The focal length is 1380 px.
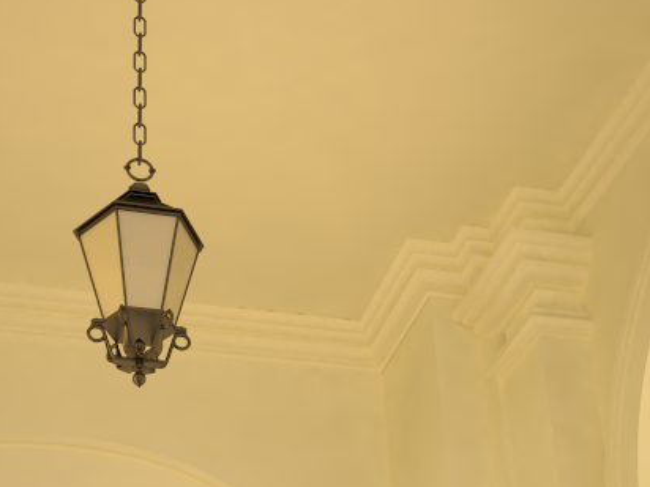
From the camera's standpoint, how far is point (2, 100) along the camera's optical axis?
25.2 ft

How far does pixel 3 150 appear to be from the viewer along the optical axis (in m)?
8.01

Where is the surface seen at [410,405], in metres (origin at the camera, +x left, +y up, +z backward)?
(-0.56, -1.05, -9.05)

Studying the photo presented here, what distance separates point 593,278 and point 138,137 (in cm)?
273

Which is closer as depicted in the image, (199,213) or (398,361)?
(199,213)

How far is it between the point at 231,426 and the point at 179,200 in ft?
5.32

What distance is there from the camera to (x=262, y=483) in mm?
8998

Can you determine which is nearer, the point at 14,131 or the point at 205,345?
the point at 14,131

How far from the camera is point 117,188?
8.34 metres

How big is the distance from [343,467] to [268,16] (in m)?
3.27

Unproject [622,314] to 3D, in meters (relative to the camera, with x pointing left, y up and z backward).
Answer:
(-1.65, -0.39, -7.77)

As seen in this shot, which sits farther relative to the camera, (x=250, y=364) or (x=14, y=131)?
(x=250, y=364)

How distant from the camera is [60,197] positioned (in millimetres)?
8384

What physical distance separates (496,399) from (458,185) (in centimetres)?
130

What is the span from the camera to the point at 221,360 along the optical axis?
945cm

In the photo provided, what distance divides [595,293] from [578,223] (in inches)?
21.4

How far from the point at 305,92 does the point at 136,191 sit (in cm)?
241

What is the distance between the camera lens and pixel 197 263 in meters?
9.02

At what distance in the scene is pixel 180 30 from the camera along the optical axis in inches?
289

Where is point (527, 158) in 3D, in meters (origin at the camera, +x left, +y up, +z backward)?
(-1.18, 0.48, -8.31)

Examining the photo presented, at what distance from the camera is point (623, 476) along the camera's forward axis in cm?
732

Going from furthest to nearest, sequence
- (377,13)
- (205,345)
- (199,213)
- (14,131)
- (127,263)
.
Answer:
(205,345), (199,213), (14,131), (377,13), (127,263)

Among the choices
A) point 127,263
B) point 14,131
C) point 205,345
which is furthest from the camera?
point 205,345
